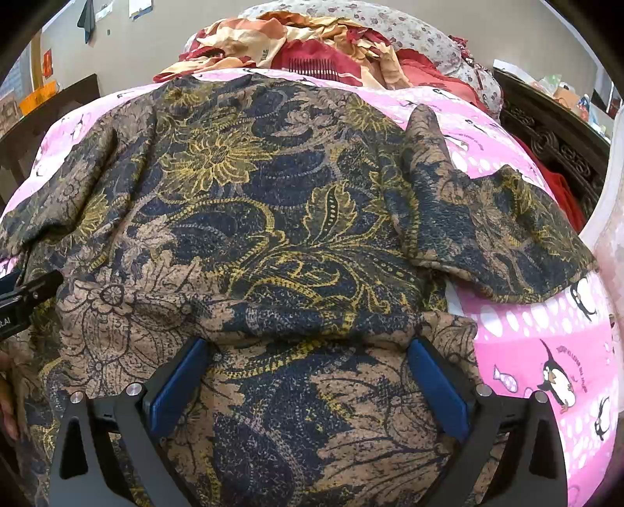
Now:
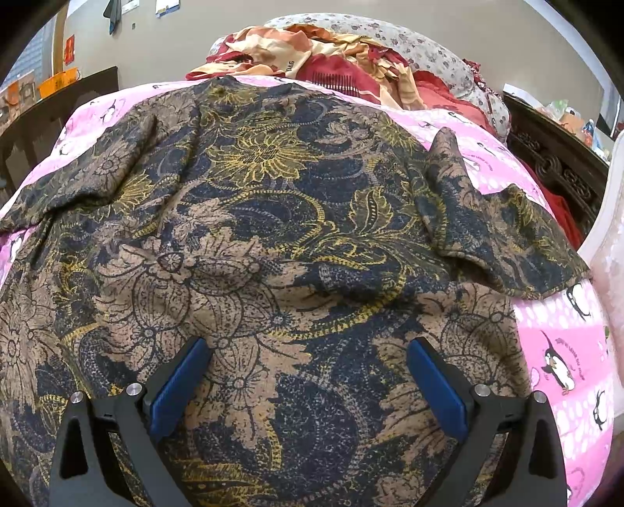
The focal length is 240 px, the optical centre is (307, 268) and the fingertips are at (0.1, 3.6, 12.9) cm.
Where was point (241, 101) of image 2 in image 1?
[196, 101]
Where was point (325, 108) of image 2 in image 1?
[285, 96]
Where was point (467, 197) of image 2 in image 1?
[447, 187]
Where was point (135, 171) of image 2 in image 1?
[96, 191]
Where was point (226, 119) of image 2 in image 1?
[181, 123]
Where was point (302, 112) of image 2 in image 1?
[259, 104]
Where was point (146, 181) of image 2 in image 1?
[103, 202]
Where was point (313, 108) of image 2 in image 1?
[271, 98]
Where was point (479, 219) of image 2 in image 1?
[463, 215]
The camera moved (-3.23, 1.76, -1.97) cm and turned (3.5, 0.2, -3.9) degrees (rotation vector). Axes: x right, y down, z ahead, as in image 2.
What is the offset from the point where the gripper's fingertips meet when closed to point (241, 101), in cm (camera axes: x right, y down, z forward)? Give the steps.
Same point in image 1: (196, 101)
Lens distortion: too large to triangulate
Estimated depth ≈ 22.9 cm
Right of the camera ≈ -8.0 cm
Down from the camera ≈ -20.0 cm
From the fingertips = (right, down, depth) − fingertips = (-8.0, -20.0, 22.9) − (0.1, 3.6, 12.9) = (-8.1, -23.6, 10.0) cm
Between the fingers? no
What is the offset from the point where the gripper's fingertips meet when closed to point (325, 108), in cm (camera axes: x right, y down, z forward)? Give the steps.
Same point in image 1: (285, 96)
Lens distortion: too large to triangulate
Estimated depth ≈ 22.9 cm
Right of the camera ≈ 2.0 cm
Down from the camera ≈ -18.2 cm
From the fingertips = (right, down, depth) − fingertips = (2.0, -18.2, 22.9) − (0.1, 3.6, 12.9) = (1.9, -21.8, 10.0) cm
Between the fingers? no
